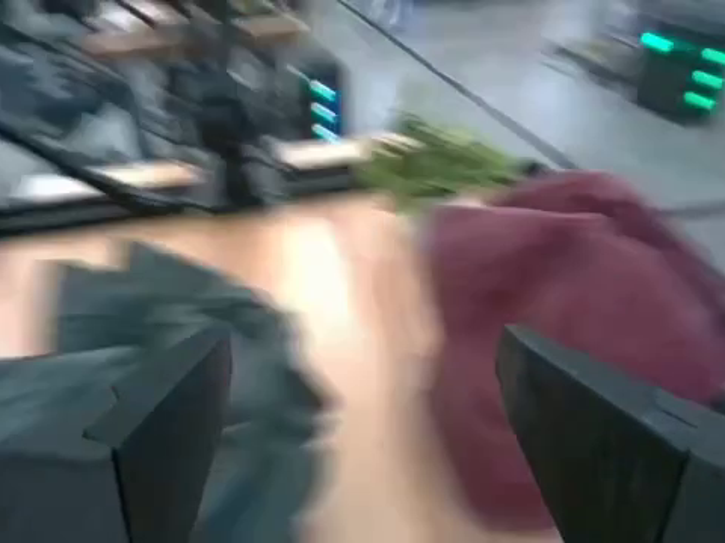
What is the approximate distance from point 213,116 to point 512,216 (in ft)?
1.419

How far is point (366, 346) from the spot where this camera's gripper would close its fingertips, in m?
0.358

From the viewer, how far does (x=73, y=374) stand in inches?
9.28

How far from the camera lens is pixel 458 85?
3.597 meters

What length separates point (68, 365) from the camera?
9.39 inches

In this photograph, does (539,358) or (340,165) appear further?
(340,165)

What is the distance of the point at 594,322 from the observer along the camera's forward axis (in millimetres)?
290

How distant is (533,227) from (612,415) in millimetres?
249

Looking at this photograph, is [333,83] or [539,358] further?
[333,83]

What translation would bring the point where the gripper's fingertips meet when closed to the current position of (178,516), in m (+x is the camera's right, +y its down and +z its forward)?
(-0.032, 0.022, -0.031)

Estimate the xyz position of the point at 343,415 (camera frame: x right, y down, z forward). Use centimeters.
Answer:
(-1.6, 11.9, 40.4)

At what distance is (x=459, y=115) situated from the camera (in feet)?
10.337

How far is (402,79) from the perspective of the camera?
3732 millimetres

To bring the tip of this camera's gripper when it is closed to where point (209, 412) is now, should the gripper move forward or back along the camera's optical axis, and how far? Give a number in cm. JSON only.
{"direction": "back", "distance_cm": 2.0}

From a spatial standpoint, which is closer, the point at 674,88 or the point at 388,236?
the point at 388,236

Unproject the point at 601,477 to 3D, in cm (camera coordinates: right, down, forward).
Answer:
(3.5, 3.0, 7.3)

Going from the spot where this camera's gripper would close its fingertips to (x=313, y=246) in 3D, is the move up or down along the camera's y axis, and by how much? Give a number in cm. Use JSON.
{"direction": "up", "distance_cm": 4.9}

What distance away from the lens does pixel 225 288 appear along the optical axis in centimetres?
30.4

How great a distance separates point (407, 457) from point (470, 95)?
337.5 cm

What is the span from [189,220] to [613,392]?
64.0cm

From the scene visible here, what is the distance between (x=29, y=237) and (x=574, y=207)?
26.18 inches

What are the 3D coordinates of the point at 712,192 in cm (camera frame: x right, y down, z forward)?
(158.4, -36.1, 234.3)

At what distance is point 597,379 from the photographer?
8.0 cm

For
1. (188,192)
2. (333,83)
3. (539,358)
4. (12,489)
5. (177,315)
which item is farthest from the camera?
(333,83)

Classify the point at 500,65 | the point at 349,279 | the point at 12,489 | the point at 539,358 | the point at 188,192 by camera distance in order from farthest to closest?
the point at 500,65 → the point at 188,192 → the point at 349,279 → the point at 539,358 → the point at 12,489

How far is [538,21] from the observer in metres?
4.716

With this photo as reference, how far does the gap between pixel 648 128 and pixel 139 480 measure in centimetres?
339.0
